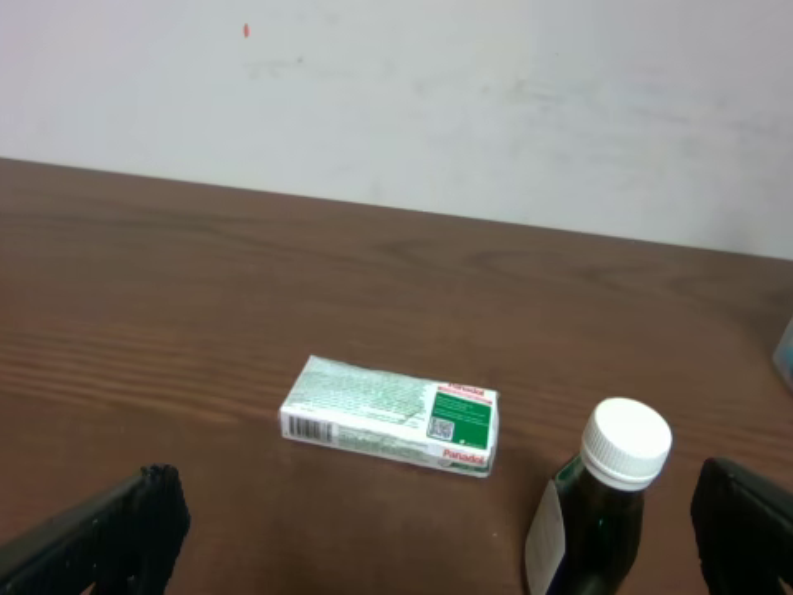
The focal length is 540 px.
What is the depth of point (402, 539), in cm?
26.9
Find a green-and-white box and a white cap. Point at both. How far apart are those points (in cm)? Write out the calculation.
Green-and-white box: at (392, 415), depth ≈ 30.6 cm
White cap: at (626, 443), depth ≈ 19.5 cm
Difference in the image plane ≈ 9.4 cm
Depth difference = 30.6 − 19.5 = 11.1 cm
Total distance = √(difference in the image plane² + depth difference²) = √(9.4² + 11.1²) = 14.5 cm
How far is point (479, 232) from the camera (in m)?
0.60
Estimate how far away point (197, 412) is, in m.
0.33
